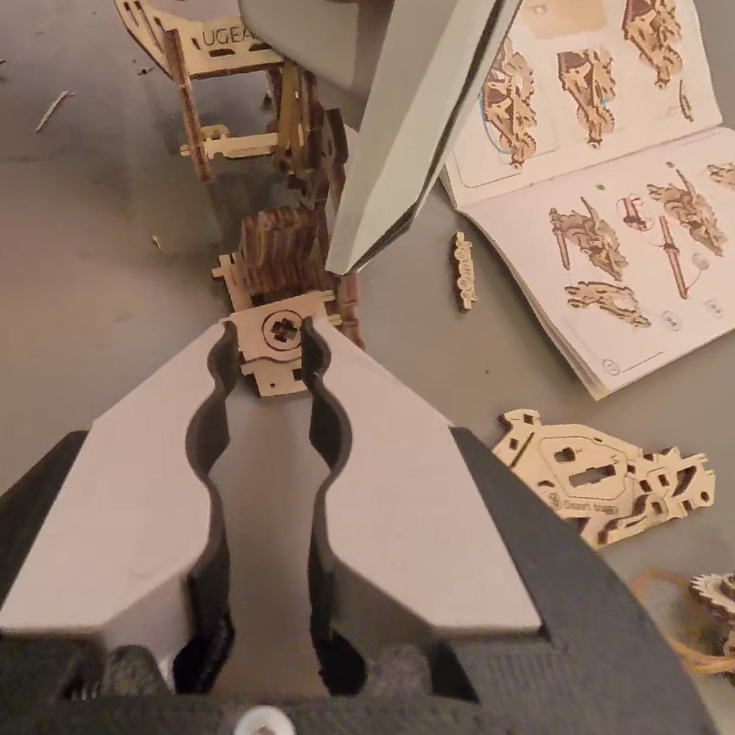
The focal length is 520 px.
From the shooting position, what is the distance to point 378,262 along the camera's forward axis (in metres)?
0.20

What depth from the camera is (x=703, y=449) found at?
21.6 cm

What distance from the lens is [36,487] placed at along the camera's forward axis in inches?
2.86

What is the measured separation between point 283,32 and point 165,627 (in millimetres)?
130

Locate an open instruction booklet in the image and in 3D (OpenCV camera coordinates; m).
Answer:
(627, 193), at (0.103, -0.072, 0.245)

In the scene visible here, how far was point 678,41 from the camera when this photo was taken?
0.28 m

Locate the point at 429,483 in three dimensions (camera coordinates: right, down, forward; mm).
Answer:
(9, 19, 86)

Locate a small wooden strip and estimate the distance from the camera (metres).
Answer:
(464, 271), 0.203 metres

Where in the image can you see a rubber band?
(713, 665)

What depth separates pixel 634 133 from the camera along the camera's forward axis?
0.875 ft

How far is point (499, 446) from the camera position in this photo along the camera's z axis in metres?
0.18

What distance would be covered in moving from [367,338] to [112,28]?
15.5 centimetres

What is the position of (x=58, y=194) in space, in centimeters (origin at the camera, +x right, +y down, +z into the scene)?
(-10.3, -5.7, 15.8)

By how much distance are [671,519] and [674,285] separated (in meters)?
0.09

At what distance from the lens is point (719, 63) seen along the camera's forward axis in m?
0.32

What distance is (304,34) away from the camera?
0.12 metres

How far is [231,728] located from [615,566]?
166 mm
